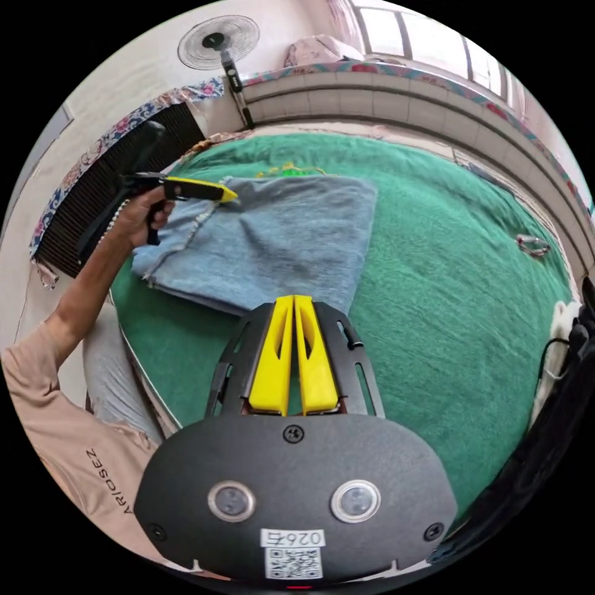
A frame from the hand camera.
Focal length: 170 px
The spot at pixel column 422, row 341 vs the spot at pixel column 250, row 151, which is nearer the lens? spot at pixel column 422, row 341
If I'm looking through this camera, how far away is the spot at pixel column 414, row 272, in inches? 8.1
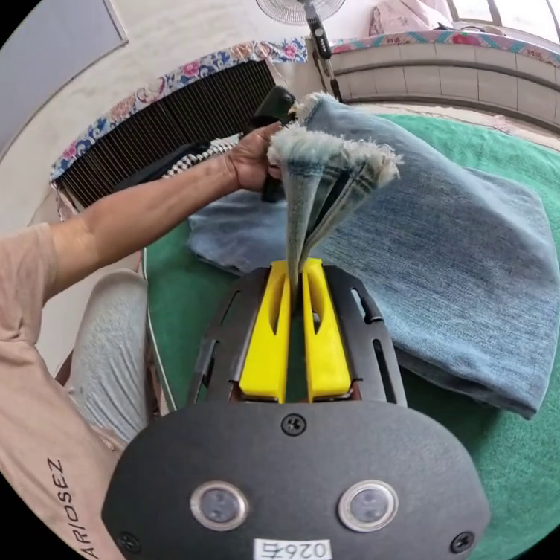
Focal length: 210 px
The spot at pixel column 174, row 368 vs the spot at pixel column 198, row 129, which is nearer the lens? spot at pixel column 174, row 368
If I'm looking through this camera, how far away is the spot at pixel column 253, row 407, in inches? 2.0
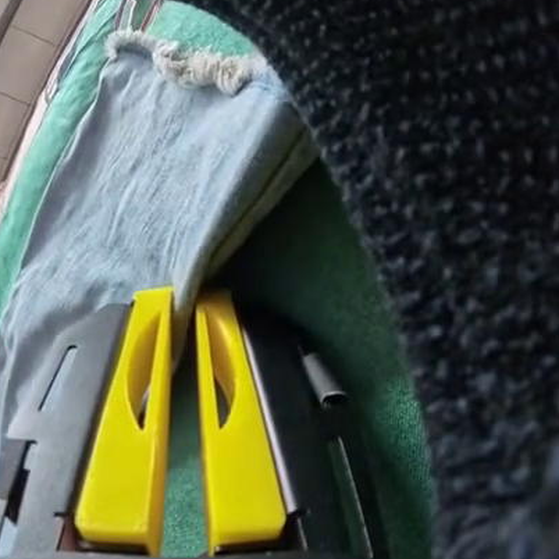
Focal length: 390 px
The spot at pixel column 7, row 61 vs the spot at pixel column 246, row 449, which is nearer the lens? spot at pixel column 246, row 449
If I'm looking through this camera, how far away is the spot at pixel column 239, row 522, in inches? 2.3
